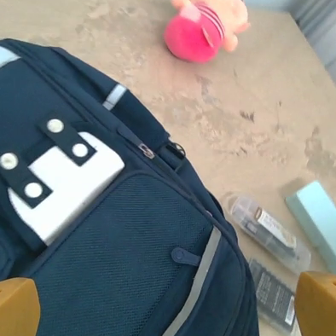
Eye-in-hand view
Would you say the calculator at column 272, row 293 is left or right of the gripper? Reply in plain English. Right.
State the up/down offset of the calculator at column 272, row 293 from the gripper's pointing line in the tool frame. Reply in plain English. Move 0.25 m down.
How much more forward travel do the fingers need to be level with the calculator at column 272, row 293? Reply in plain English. Estimated 0.23 m.
